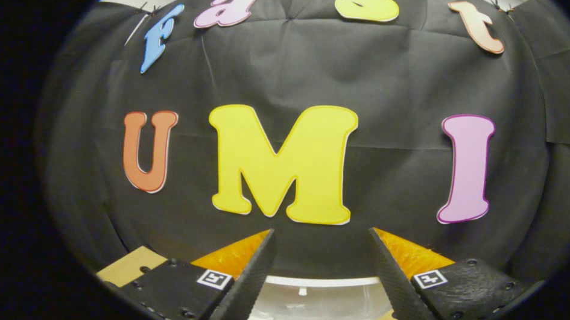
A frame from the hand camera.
Operator: Which is farther from the spot the photo was taken from, the spot at x=336, y=31 or the spot at x=469, y=128? Answer in a sentence.
Robot: The spot at x=336, y=31 is the farther one.
Operator: The spot at x=376, y=196 is how far from the camera? Tell me briefly.
Robot: Depth: 0.377 metres.
Operator: what is distance of the spot at x=334, y=238 to the camera
Answer in a sentence.
Robot: That's 0.413 metres.
Operator: I'd like the distance from the camera to the spot at x=478, y=123. Answer in a sentence.
Robot: It's roughly 0.268 metres from the lens.
